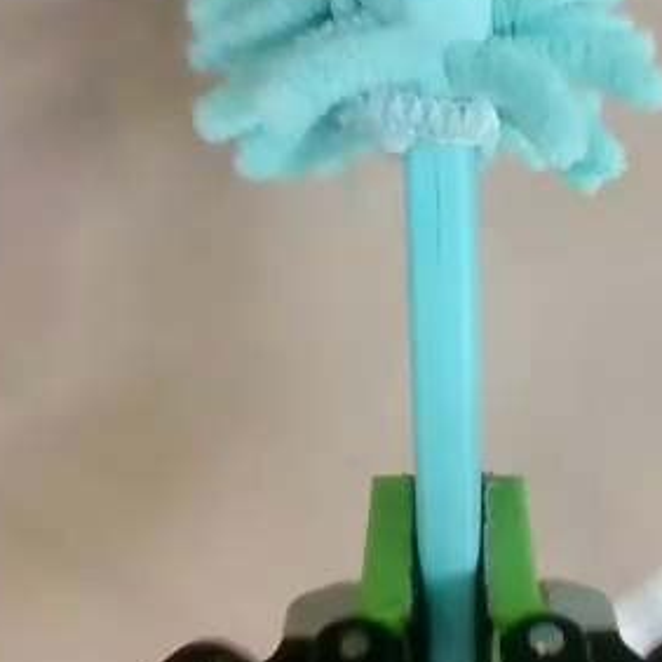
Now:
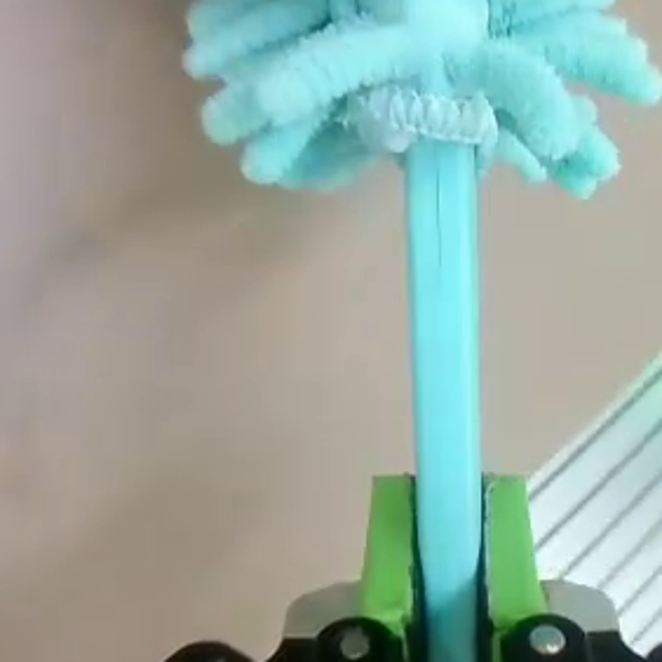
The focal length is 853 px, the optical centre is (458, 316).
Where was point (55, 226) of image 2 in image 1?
out of view
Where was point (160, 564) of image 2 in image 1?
out of view
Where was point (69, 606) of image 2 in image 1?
out of view
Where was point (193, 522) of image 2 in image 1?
out of view
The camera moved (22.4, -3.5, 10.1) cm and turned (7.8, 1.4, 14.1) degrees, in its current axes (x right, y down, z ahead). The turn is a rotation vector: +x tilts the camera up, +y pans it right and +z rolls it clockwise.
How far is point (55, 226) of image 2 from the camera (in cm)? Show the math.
In image 1: out of view, so can't triangulate
Depth ≈ 21.5 cm
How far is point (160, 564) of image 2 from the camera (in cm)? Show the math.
In image 1: out of view, so can't triangulate
Depth ≈ 23.8 cm
